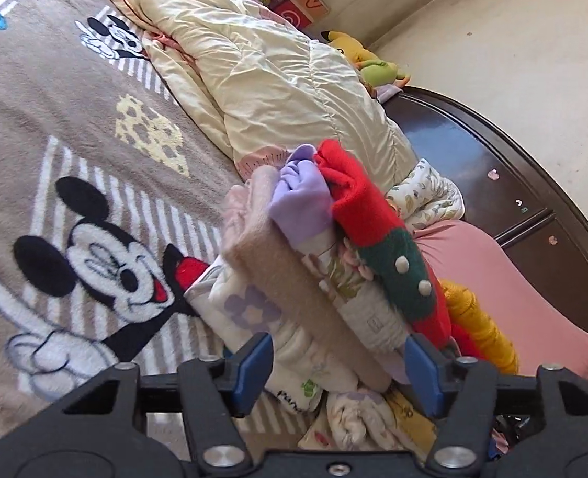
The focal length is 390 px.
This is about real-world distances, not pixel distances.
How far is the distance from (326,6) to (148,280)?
150.0 cm

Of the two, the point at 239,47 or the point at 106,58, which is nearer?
the point at 106,58

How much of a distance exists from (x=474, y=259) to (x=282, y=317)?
2.039 feet

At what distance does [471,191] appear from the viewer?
3.474ft

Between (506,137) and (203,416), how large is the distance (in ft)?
3.962

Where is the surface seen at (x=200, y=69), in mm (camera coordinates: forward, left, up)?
(749, 204, 353)

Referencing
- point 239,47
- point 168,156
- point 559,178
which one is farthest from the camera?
point 559,178

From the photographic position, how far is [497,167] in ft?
3.420

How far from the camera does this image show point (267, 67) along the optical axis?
734 mm

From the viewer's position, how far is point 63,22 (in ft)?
1.793

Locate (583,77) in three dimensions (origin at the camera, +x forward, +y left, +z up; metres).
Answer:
(0.960, -0.947, 0.564)

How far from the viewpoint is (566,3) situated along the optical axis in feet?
3.448

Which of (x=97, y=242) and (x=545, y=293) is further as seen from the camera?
(x=545, y=293)

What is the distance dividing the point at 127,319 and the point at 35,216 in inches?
5.21

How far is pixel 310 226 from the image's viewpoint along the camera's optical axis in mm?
307

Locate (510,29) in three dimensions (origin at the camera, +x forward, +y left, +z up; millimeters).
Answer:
(1199, -823, 845)

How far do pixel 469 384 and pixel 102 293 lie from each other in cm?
32.6

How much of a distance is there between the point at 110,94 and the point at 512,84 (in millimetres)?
1252

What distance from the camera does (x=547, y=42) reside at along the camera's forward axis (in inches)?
42.52

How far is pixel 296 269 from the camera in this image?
1.066 feet

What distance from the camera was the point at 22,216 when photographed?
0.970ft

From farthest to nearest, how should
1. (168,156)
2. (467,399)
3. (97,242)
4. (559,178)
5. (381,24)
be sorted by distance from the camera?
1. (381,24)
2. (559,178)
3. (168,156)
4. (97,242)
5. (467,399)

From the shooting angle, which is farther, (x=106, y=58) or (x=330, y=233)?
(x=106, y=58)
